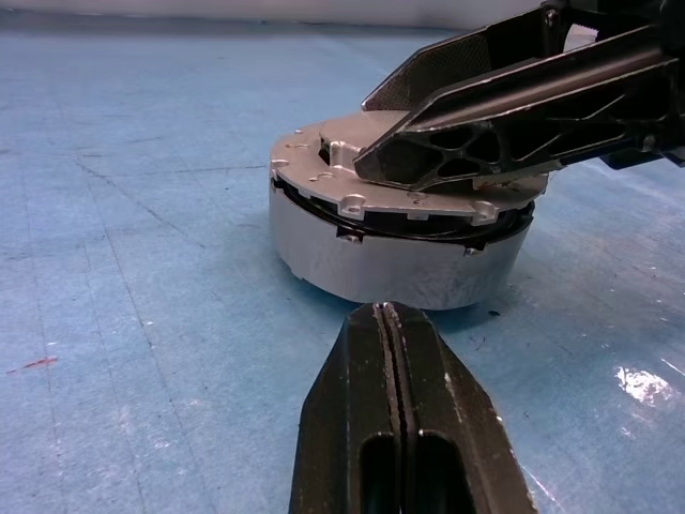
> distance from the motor housing @ column 395, row 267 to point column 207, row 90?
approximately 263 mm
> Work out whether the motor housing @ column 395, row 267 or point column 207, row 90 is the more distant one.
point column 207, row 90
> Point column 550, row 318 is how far from point column 61, row 314?
approximately 171 mm
> For this image, determine the depth of point column 61, row 314.
approximately 131 mm
> is point column 253, row 419 nearer to camera compared to point column 545, row 245
yes
> How far away from the viewer does point column 550, row 318 sit?
approximately 160 mm
> Now find how far point column 545, row 245 is from point column 253, row 419.
approximately 157 mm
